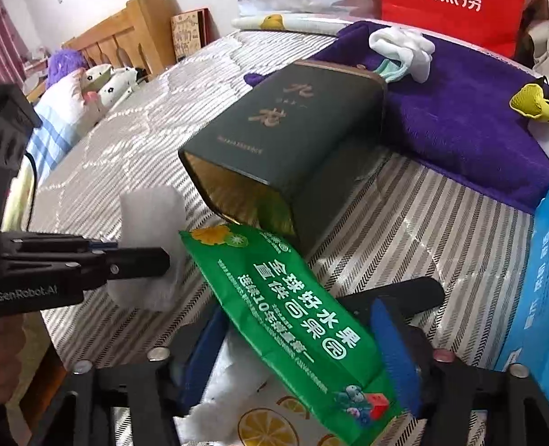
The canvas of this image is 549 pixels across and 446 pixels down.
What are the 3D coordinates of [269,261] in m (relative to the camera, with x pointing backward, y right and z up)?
(-0.129, -0.003, -0.018)

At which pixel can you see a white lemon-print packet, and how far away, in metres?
[277, 436], 0.096 metres

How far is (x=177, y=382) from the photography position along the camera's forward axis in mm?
67

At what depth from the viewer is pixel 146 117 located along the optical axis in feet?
1.02

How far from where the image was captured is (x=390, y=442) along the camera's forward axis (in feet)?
0.32

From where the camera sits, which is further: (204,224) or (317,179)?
(204,224)

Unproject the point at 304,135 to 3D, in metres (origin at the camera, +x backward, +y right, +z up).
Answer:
(-0.129, 0.014, 0.042)

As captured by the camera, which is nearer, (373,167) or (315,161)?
(315,161)

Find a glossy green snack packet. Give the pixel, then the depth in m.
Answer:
[295,314], 0.110 m

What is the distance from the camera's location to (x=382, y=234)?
0.533 feet

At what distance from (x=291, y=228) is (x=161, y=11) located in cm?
94.8

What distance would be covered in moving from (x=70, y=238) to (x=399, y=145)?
0.25 m

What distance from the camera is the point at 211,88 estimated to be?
12.38 inches

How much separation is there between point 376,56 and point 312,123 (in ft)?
0.80

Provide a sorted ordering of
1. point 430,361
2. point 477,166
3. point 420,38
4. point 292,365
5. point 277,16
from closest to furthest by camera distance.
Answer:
point 430,361 → point 292,365 → point 477,166 → point 420,38 → point 277,16

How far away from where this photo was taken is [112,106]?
92.6cm

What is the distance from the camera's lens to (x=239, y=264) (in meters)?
0.12

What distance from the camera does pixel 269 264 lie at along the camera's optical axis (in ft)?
0.42

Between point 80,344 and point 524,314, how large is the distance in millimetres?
289
